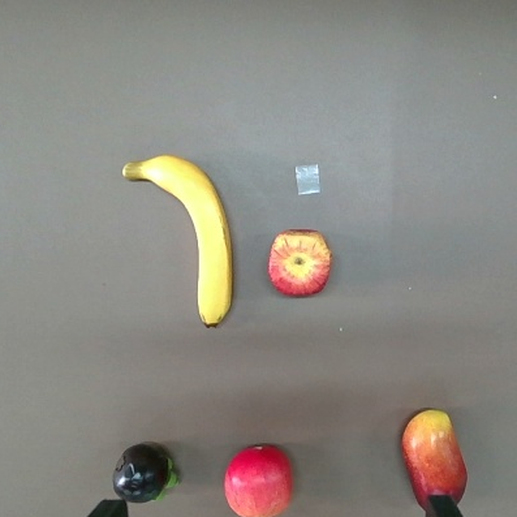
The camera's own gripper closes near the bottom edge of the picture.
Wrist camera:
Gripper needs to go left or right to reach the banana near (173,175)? left
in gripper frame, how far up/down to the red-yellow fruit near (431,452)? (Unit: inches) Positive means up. -4.5
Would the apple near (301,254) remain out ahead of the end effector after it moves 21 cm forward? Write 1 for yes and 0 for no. 1
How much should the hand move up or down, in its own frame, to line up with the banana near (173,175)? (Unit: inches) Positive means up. 7.0
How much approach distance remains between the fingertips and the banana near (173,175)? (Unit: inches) 14.4
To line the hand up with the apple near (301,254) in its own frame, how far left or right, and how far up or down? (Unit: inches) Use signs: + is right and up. (-0.1, 3.7)
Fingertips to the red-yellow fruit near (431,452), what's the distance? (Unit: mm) 410
